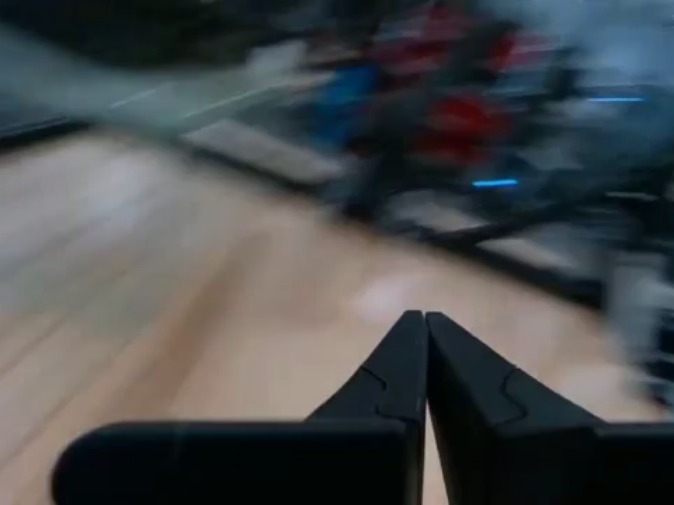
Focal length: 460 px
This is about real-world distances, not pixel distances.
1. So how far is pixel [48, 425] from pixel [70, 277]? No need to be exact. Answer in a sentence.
Measured in 3D, the distance from pixel [48, 425] to pixel [70, 277] is 13 cm.
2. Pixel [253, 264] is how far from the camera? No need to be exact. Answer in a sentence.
The range from the camera to pixel [253, 264] is 42 cm.
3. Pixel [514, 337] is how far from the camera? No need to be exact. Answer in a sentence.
From the viewpoint of this photo, pixel [514, 337] is 45 cm away.
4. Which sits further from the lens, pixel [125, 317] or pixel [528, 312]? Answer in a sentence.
Given pixel [528, 312] and pixel [125, 317], the farther one from the lens is pixel [528, 312].
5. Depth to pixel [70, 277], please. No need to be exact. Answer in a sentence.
Measured from the camera, pixel [70, 277] is 33 cm away.
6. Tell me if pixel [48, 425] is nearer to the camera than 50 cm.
yes
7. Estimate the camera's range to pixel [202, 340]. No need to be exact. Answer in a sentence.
The estimated depth of pixel [202, 340] from the camera is 32 cm.
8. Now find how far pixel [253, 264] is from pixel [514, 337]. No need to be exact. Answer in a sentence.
From pixel [514, 337] to pixel [253, 264] it is 27 cm.
